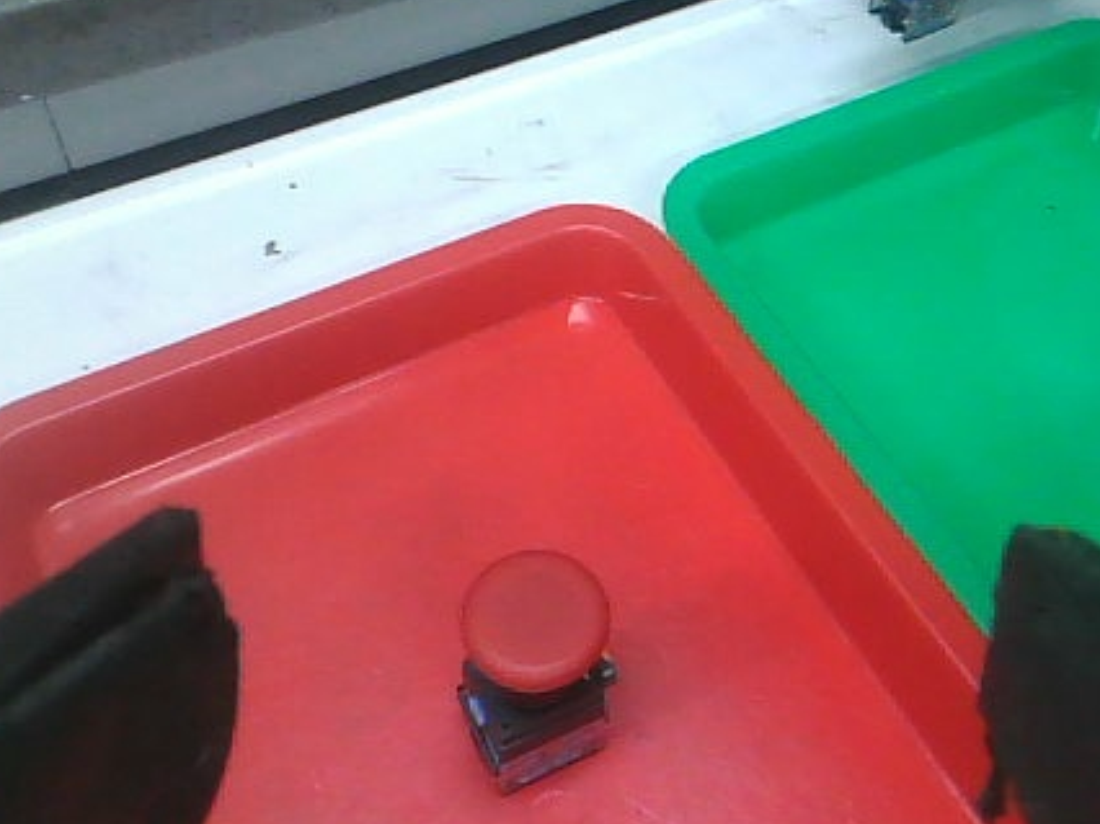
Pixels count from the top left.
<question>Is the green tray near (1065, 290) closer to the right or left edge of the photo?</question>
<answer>right</answer>
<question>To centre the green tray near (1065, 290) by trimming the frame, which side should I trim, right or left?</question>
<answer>left</answer>
